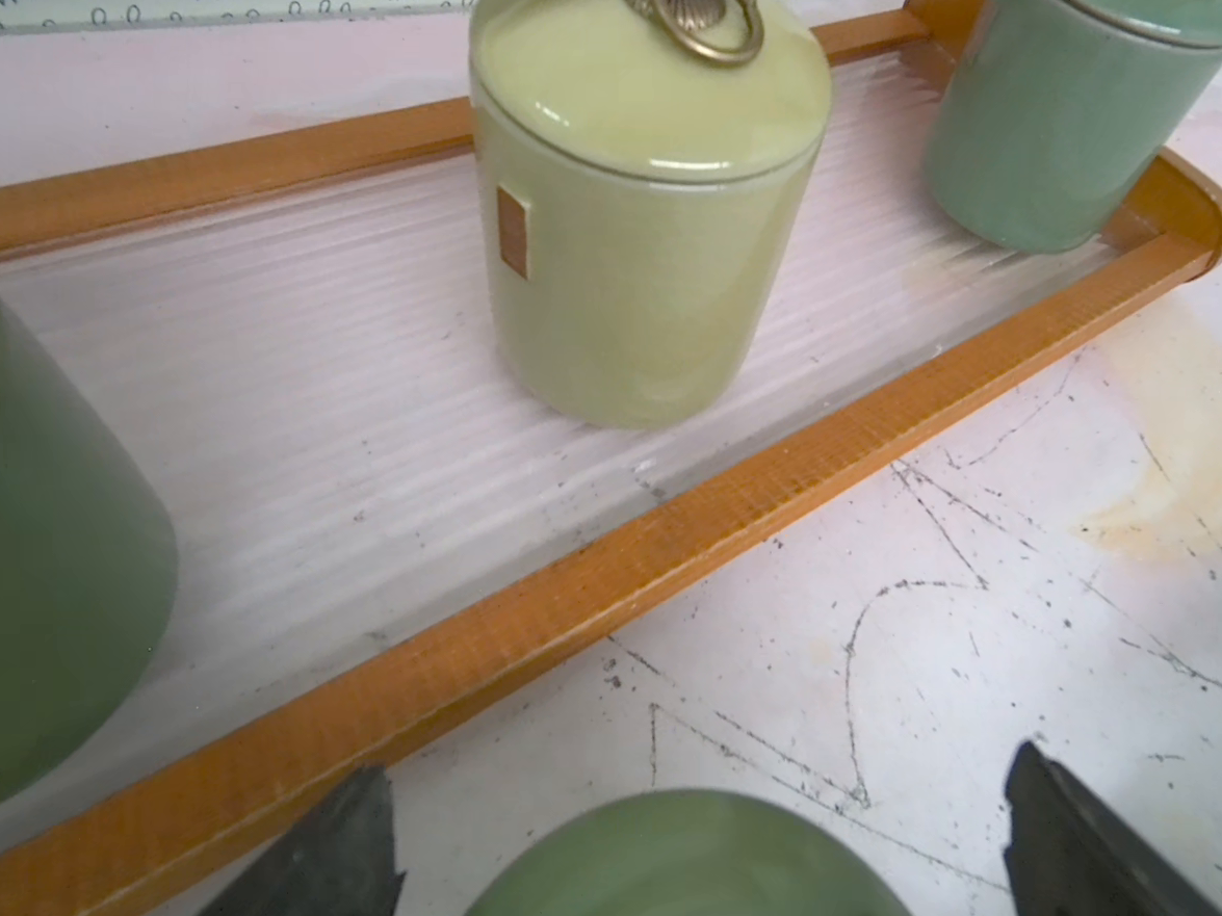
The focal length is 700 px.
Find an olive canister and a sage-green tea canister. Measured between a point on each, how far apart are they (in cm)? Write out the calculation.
Olive canister: at (646, 81), depth ≈ 13.2 cm
Sage-green tea canister: at (1117, 17), depth ≈ 21.0 cm
Difference across the image ≈ 14.5 cm
Depth difference = 21.0 - 13.2 = 7.8 cm
Straight-line distance = √(difference across the image² + depth difference²) = √(14.5² + 7.8²) = 16.5 cm
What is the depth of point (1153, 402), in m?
0.267
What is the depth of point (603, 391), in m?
0.182
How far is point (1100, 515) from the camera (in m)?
0.233
